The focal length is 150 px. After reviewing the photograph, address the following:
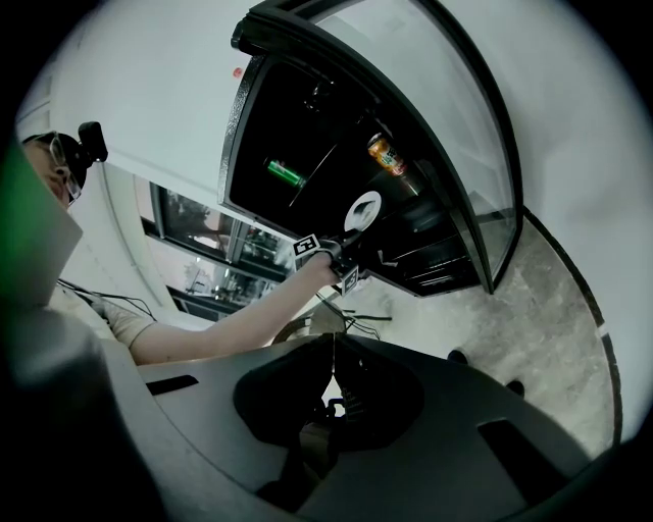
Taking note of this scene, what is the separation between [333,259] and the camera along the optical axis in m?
0.31

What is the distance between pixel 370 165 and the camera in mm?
428

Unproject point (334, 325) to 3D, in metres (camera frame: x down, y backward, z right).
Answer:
(0.355, -0.782, 0.006)

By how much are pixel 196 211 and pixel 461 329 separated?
1.96 meters

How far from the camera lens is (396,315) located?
89.6cm

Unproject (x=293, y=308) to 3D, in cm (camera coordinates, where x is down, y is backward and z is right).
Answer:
(8.4, -25.0, -6.7)

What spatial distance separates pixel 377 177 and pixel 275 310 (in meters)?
0.48

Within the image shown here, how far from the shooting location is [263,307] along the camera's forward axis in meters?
0.23

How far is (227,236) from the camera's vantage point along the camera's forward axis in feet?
4.09

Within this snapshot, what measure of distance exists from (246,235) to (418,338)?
1455 millimetres

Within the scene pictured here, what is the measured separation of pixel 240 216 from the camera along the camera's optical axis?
0.72 m

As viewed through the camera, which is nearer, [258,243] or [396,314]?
[396,314]

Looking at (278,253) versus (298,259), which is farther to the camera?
(278,253)

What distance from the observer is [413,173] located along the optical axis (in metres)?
0.35

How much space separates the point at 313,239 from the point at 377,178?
0.32 m

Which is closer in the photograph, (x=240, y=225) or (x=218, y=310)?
(x=240, y=225)

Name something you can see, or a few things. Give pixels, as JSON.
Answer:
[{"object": "white plate", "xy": [362, 211]}]

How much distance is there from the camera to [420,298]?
2.600ft
